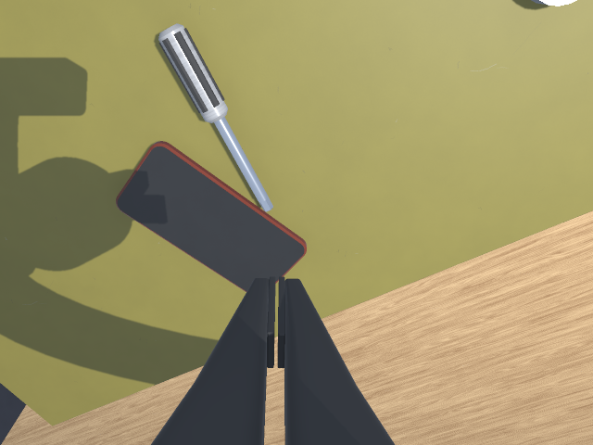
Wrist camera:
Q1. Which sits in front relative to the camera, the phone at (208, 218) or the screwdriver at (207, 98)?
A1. The screwdriver

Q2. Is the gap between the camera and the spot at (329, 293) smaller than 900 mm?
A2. Yes

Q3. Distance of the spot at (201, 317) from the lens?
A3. Roughly 441 mm

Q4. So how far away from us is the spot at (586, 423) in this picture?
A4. Roughly 1785 mm

